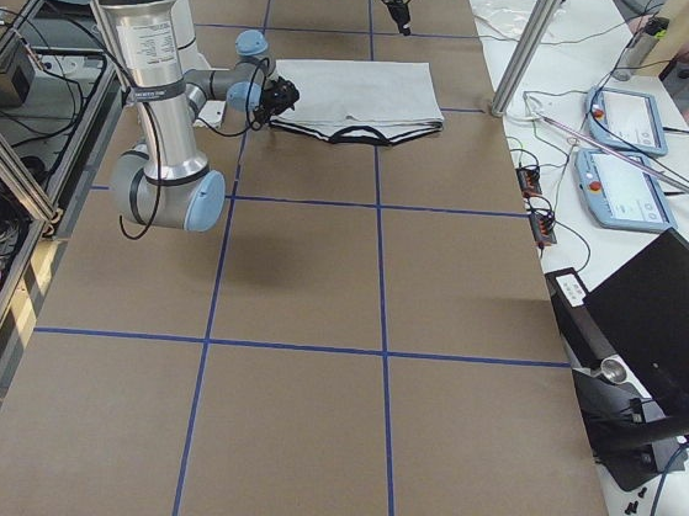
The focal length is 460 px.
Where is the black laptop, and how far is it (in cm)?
(626, 341), 93.7 cm
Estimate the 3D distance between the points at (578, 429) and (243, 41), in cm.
112.5
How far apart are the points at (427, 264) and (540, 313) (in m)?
0.275
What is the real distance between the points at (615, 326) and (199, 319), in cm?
89.6
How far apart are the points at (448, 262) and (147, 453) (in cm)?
79.8
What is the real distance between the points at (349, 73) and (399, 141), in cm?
34.4
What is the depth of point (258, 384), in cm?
96.9
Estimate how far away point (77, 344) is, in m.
1.018
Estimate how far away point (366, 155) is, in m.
1.348
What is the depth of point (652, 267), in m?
0.830
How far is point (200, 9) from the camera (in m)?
1.785
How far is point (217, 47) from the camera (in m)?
1.638
